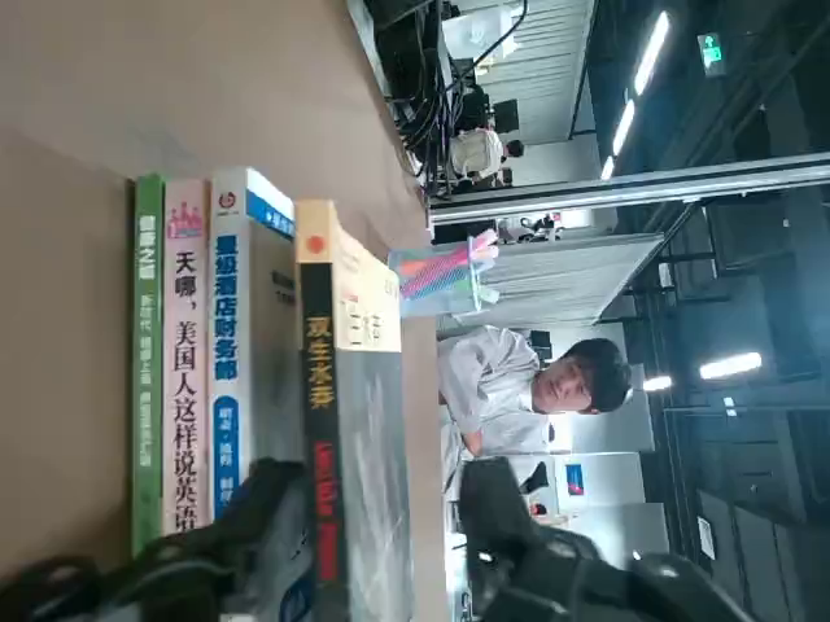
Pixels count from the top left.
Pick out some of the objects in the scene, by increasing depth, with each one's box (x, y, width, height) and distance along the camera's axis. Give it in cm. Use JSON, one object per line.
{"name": "pink book", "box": [162, 180, 47, 355], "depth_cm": 16.4}
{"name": "blue and white book", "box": [209, 167, 94, 353], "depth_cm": 16.7}
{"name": "green book", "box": [131, 175, 32, 380], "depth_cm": 17.4}
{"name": "clear plastic container", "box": [388, 238, 93, 79], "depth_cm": 55.2}
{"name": "green exit sign", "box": [698, 34, 28, 42], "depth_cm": 329.8}
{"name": "black monitor", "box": [493, 98, 26, 35], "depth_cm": 574.6}

